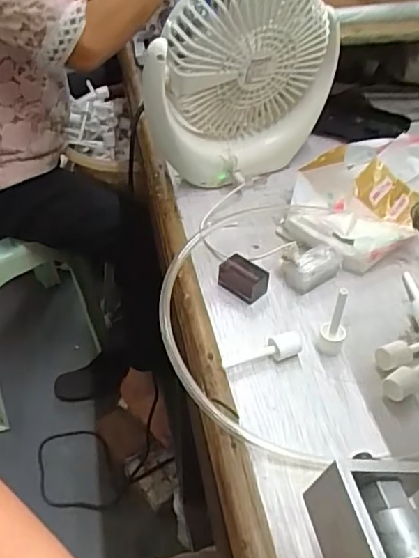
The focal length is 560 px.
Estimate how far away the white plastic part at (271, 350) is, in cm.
43.4
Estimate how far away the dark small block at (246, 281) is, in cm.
49.0
